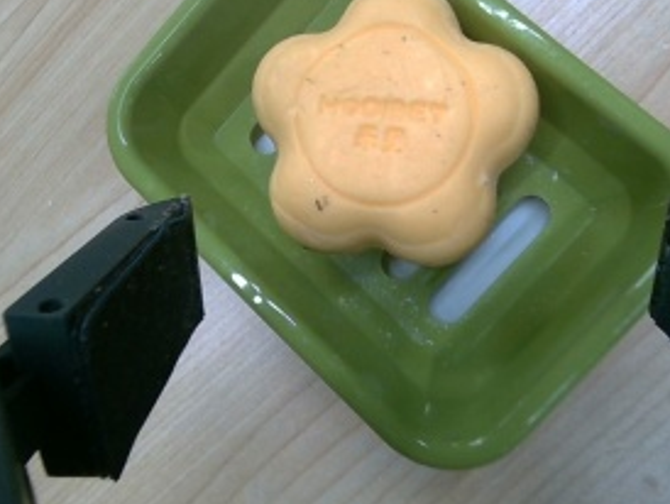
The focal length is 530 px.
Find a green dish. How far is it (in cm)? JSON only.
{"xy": [453, 387], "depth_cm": 13.0}
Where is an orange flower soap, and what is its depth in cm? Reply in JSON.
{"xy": [394, 103], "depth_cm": 10.9}
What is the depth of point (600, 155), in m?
0.130
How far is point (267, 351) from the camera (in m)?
0.158
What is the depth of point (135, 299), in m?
0.074
